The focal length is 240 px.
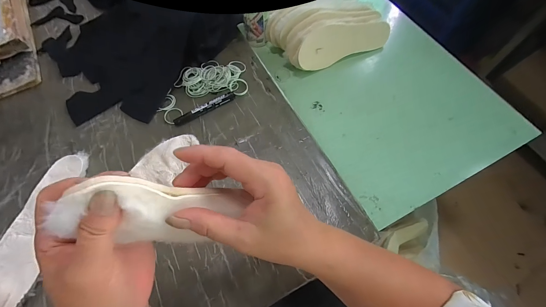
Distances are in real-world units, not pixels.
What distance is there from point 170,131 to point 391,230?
2.892ft

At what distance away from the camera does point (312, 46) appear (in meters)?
0.596

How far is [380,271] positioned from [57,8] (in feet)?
3.312

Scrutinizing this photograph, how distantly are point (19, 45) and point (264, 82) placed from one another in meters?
0.607

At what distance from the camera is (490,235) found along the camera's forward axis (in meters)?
1.127

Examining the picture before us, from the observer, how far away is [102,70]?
1.897ft

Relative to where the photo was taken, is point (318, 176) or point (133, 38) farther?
point (133, 38)

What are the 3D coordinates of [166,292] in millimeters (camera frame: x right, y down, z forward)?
(-170, 223, 388)

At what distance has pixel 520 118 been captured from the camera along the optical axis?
0.538 metres

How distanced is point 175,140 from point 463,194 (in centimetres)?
128.0

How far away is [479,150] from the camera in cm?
53.5

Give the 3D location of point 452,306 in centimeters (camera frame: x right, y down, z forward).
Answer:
(18.0, 15.3, 24.2)

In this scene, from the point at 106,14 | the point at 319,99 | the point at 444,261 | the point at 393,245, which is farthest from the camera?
the point at 444,261

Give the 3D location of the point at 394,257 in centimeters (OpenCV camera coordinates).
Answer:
(13.6, 11.6, 27.1)

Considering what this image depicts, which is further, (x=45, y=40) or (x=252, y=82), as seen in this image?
(x=45, y=40)

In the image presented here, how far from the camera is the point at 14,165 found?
19.81 inches

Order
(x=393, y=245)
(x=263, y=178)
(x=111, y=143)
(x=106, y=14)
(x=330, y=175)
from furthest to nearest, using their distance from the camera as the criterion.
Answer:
(x=393, y=245) > (x=106, y=14) > (x=111, y=143) > (x=330, y=175) > (x=263, y=178)

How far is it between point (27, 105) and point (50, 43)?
0.622 ft

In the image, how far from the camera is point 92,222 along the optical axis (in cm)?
16.0

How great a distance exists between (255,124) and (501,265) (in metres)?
1.386

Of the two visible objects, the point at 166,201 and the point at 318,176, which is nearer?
the point at 166,201

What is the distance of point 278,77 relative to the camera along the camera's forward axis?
63.1 centimetres

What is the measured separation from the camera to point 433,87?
583mm
